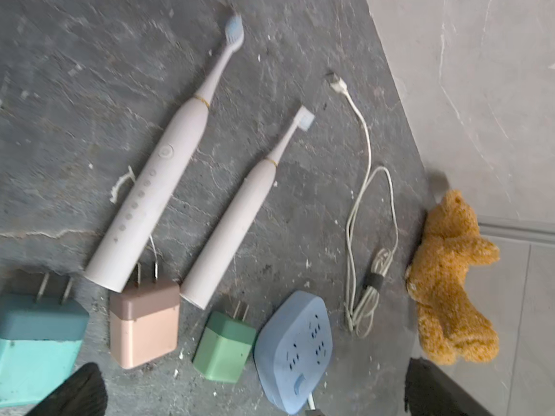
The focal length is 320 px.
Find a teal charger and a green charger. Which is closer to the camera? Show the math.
Teal charger: pixel (32, 343), depth ≈ 16.5 cm
Green charger: pixel (225, 347), depth ≈ 26.4 cm
Depths: 16.5 < 26.4
Answer: teal charger
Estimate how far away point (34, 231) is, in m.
0.184
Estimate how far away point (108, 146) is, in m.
0.209
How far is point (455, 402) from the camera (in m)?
0.076
